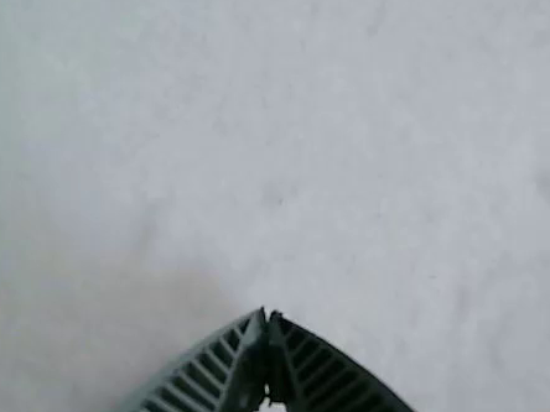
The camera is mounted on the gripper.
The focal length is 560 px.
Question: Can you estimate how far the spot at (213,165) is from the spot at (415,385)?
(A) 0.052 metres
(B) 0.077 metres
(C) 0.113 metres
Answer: (B) 0.077 metres

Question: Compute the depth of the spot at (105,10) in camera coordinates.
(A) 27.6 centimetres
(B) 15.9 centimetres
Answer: (B) 15.9 centimetres

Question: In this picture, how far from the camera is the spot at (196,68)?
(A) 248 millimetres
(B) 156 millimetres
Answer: (B) 156 millimetres

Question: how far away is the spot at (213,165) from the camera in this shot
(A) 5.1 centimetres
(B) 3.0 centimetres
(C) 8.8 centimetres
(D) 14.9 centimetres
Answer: (D) 14.9 centimetres

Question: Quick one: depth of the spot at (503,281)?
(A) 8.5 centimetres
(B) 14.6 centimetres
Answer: (B) 14.6 centimetres

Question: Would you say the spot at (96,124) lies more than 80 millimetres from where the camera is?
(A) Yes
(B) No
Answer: (A) Yes

